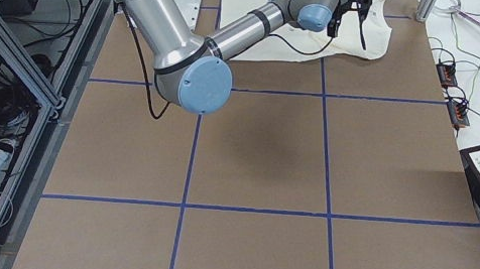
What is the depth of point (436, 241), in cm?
97.2
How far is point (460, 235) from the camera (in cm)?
97.8
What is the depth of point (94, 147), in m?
1.125
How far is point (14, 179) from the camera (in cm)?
184.6
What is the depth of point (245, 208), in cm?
101.9
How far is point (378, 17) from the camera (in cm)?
145.4
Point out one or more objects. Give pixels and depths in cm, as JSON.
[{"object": "small black relay board", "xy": [447, 73], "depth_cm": 138.2}, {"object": "black power adapter box", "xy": [479, 163], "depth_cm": 113.9}, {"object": "metal stick with hook", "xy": [457, 9], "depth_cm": 162.9}]
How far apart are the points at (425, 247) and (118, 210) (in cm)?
81.7
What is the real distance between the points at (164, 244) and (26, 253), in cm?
35.2
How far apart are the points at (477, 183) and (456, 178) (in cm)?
8.5
